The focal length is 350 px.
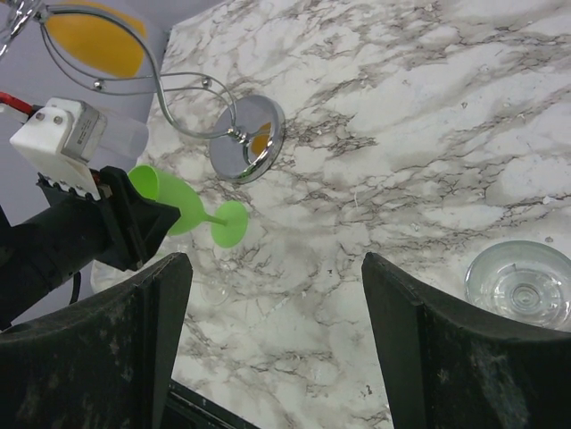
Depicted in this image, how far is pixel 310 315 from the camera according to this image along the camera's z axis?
43.5 cm

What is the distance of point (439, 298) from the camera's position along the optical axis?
93 millimetres

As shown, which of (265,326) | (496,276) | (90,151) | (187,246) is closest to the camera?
(90,151)

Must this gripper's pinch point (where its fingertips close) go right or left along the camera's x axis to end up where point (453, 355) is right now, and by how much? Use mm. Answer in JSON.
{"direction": "right", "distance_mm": 38}

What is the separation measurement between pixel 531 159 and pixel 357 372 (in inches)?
11.13

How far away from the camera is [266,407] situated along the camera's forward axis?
44.1 centimetres

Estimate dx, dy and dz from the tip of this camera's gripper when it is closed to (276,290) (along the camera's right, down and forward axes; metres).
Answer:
(-0.011, 0.079, 0.323)

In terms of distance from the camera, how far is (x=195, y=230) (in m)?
0.59

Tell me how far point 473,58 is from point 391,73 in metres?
0.10

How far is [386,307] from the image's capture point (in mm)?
113

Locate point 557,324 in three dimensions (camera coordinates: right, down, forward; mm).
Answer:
(231, 92, 297)

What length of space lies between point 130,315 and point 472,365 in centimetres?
8.1

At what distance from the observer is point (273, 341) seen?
457mm

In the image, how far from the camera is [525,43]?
1.193 feet

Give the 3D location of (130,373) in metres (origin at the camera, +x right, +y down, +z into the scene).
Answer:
(-0.043, 0.042, 0.094)

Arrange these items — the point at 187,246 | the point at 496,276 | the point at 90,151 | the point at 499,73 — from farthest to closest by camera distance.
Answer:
the point at 187,246
the point at 499,73
the point at 496,276
the point at 90,151

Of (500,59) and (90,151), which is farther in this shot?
(500,59)

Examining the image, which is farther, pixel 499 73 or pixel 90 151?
pixel 499 73

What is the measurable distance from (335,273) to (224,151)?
0.28 meters

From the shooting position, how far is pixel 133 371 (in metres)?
0.10

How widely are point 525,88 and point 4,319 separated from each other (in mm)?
497

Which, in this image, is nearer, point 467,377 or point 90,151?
point 467,377

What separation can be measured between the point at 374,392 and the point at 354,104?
353 millimetres

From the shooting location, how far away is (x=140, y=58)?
0.47m

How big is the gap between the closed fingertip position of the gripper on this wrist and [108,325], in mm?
77

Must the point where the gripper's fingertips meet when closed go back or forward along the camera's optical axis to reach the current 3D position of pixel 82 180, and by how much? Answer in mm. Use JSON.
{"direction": "forward", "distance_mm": 112}

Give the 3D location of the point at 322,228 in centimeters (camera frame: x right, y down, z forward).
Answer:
(4.4, 1.4, 45.3)
